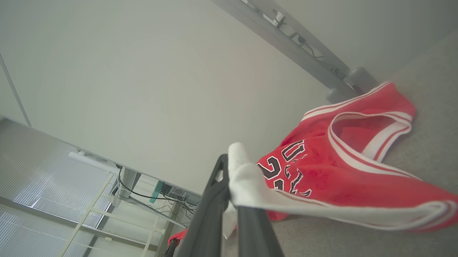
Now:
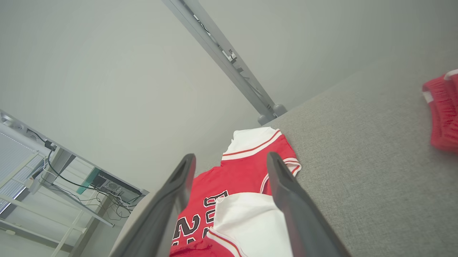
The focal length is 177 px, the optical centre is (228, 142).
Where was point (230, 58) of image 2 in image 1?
[275, 22]
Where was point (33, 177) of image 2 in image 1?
[113, 194]
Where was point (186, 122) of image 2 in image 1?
[234, 120]
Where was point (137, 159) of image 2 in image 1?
[192, 167]
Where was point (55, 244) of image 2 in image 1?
[143, 245]
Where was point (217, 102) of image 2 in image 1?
[267, 87]
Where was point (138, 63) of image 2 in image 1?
[168, 66]
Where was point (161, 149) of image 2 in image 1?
[213, 153]
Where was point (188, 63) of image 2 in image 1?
[221, 47]
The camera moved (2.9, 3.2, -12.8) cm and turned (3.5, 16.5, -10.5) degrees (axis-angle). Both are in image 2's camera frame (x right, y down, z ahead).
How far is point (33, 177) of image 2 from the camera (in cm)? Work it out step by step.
In image 1: (113, 194)
Lens distortion: too large to triangulate
Depth ≈ 109.7 cm
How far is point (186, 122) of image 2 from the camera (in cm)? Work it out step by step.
In image 1: (234, 120)
Lens distortion: small
With the camera's turn undone = (234, 120) rotated by (-3.5, -16.5, 10.5) degrees = (186, 127)
Shift in y = 127 − 122 = 5 px, too small to triangulate
Depth ≈ 75.2 cm
